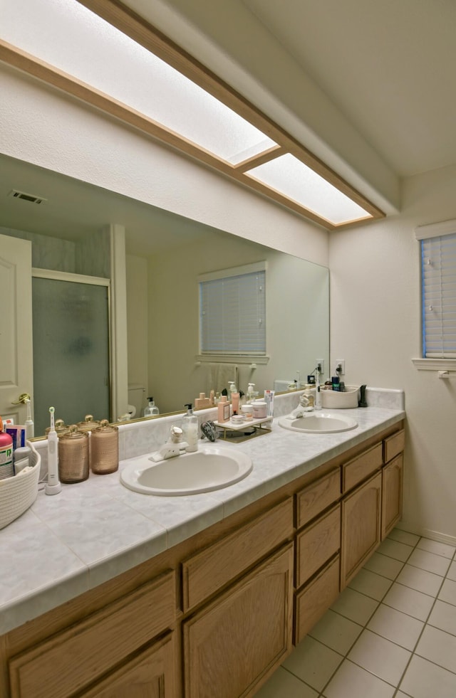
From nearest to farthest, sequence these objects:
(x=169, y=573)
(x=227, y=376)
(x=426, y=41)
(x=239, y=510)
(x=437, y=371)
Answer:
(x=169, y=573) < (x=239, y=510) < (x=426, y=41) < (x=227, y=376) < (x=437, y=371)

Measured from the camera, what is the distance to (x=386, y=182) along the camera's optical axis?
2.16 m

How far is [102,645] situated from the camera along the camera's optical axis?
29.4 inches

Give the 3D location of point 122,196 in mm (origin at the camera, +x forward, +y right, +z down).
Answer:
(1409, -418, -609)

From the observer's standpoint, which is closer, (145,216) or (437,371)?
(145,216)

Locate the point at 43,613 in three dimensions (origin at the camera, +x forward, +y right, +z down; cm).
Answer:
(66, -34, 49)

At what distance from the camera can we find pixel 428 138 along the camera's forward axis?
1914 mm

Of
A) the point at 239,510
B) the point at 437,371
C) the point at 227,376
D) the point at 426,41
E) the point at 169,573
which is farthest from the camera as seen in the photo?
the point at 437,371

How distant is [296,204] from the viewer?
7.18ft

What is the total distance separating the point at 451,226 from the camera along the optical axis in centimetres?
217

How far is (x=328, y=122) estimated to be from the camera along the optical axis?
1572 mm

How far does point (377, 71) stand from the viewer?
4.71 ft

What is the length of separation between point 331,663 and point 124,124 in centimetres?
232

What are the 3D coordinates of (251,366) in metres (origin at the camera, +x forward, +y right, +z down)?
(2.07, 0.14, 0.10)

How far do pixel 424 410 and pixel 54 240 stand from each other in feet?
7.56

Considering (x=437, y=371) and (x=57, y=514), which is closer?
(x=57, y=514)

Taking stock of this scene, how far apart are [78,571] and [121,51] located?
147cm

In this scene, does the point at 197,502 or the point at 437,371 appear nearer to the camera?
the point at 197,502

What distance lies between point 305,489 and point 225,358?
79 centimetres

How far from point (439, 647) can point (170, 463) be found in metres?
1.41

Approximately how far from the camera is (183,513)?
94 cm

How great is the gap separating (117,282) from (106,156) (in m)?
0.47

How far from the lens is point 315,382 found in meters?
2.57
